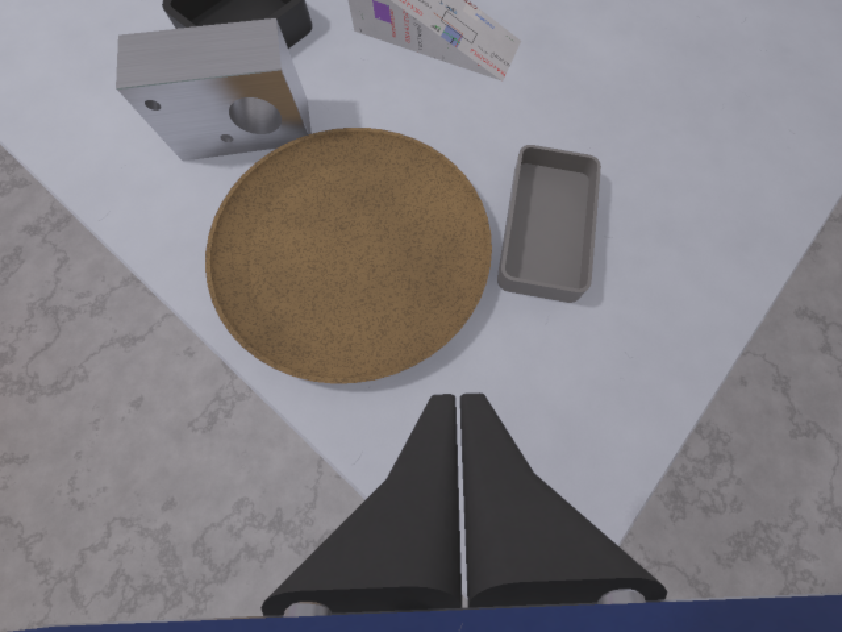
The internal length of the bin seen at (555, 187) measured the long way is 4 inches.
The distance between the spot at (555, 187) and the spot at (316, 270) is 7 inches.
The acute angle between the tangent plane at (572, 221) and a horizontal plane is 0 deg.
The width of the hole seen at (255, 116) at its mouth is 1 inch.
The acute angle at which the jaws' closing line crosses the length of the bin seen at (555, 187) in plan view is 78 deg.
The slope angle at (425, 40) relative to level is 90 deg.
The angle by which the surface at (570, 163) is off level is 89 deg.
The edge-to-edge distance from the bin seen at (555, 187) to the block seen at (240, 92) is 6 inches.
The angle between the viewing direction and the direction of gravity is 18 deg.
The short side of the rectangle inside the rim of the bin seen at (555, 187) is 2 inches.
